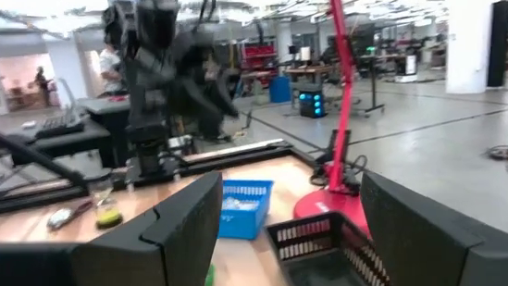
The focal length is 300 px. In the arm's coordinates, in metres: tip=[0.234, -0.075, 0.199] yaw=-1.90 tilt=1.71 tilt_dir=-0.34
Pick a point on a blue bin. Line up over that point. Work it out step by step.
Blue bin: pixel (241, 222)
Where the gripper would land: below the picture
Offset right in the picture ~ -0.060 m
Offset up in the picture ~ 0.312 m
Picture right, in the arm's axes = (cos(yaw), sin(yaw)) = (cos(-1.90), sin(-1.90)) = (-0.323, -0.946)
Picture up, in the arm's axes = (-sin(yaw), cos(yaw)) = (0.946, -0.323)
Move = offset right * picture right + offset up * picture up = -0.060 * (-0.323, -0.946) + 0.312 * (0.946, -0.323) = (0.315, -0.044) m
New position = tip + move = (0.234, -0.075) + (0.315, -0.044) = (0.549, -0.119) m
Length of the move = sqrt(0.315**2 + (-0.044)**2) = 0.318 m
Lined up before moving (within 0.02 m)? 0.318 >= 0.02, so no
